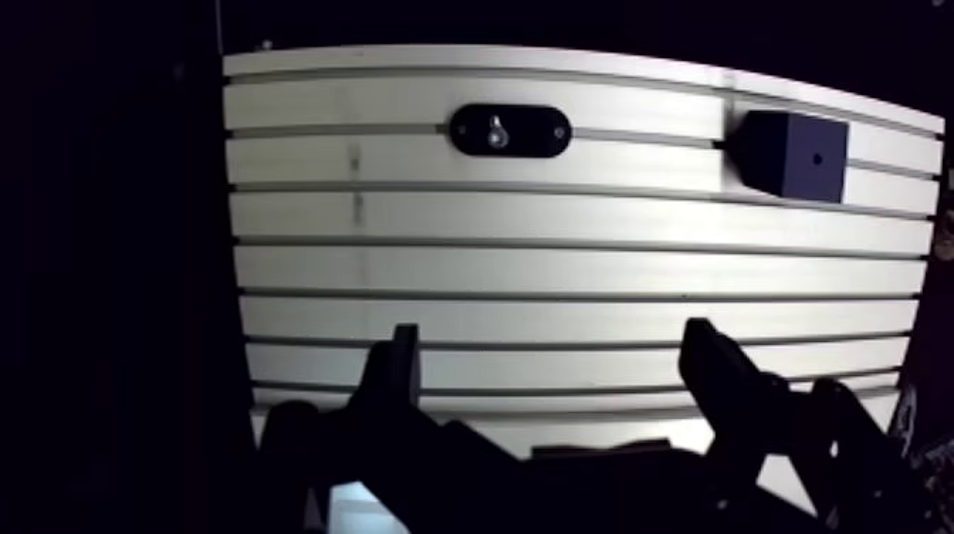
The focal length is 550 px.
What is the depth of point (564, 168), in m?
0.47
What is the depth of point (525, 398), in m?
0.53
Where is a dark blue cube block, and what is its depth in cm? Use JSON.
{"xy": [795, 154], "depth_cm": 39.2}
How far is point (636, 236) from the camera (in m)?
0.48
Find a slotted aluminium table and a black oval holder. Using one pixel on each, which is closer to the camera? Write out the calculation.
Slotted aluminium table: pixel (568, 270), depth: about 49.6 cm
Black oval holder: pixel (533, 132), depth: about 44.8 cm
Comparison: 44.8 < 49.6
Closer to the camera: black oval holder
